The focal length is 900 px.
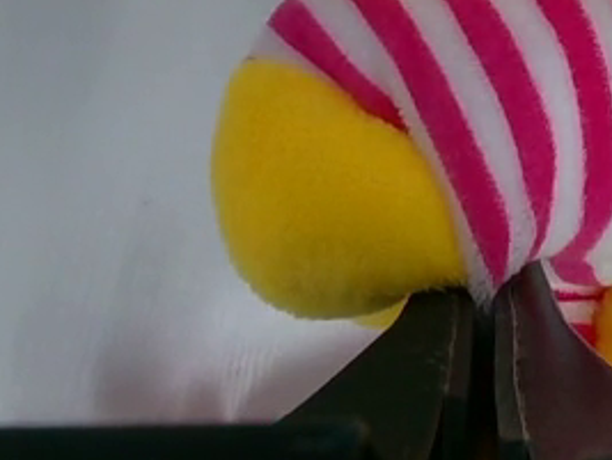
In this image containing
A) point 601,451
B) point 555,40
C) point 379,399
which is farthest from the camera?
point 555,40

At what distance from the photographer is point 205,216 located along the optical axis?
37.3cm

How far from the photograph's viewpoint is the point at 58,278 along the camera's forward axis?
0.366m

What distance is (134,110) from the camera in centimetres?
36.5

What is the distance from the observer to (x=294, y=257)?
0.122m

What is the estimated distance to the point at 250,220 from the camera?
0.407ft

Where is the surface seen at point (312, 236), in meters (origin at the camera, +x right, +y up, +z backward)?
(0.001, -0.001, -0.119)

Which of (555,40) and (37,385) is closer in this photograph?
(555,40)

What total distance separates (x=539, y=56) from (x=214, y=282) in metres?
0.277

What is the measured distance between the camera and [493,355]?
0.326ft

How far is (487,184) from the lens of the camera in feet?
0.369

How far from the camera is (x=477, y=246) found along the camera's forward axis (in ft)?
0.380

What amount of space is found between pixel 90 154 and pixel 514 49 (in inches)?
10.84

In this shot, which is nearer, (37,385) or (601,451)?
(601,451)

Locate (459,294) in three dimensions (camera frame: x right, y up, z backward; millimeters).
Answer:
(20, -8, -118)

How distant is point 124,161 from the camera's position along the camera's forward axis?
36.6 cm

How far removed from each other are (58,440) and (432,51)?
3.38 inches

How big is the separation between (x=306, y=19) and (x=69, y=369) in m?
0.275

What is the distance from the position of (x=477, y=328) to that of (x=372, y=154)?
0.026 meters

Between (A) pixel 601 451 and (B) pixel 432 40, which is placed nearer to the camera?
(A) pixel 601 451

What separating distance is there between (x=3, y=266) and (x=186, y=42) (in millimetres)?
109

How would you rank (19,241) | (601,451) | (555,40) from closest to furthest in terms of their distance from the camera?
(601,451), (555,40), (19,241)

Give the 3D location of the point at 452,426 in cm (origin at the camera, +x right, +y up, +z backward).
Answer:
(1.3, -1.7, -8.0)
